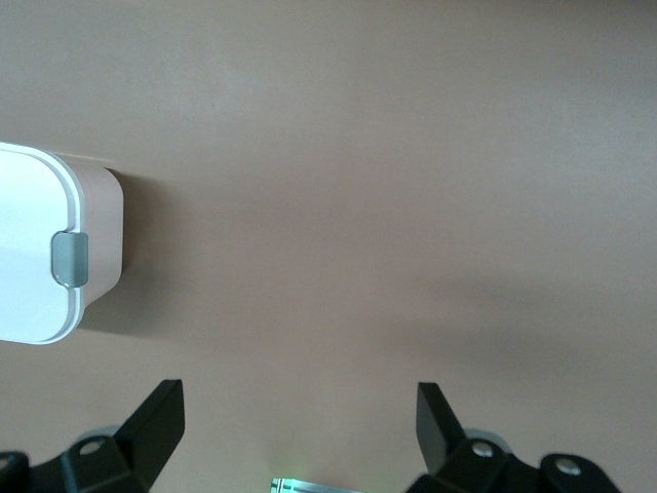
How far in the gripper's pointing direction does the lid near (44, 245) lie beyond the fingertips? Approx. 29.4 centimetres.
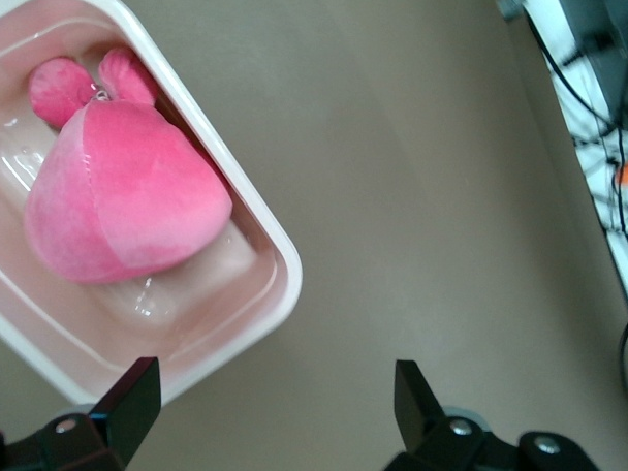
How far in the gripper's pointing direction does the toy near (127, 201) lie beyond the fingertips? Approx. 16.7 centimetres.
